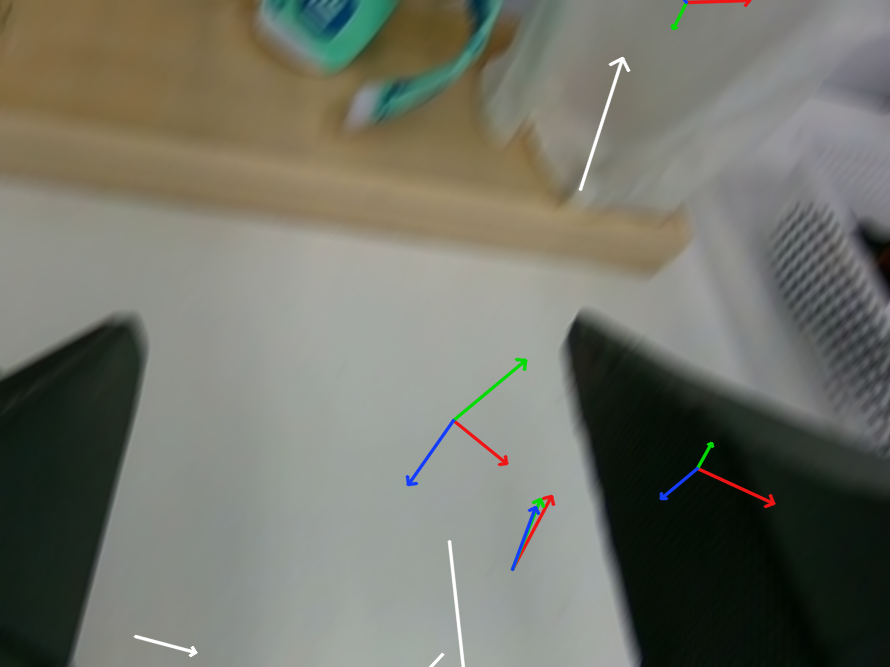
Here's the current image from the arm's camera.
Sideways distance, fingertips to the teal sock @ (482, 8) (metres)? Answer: 0.091 meters to the right
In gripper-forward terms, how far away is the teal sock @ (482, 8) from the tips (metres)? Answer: 0.360 meters
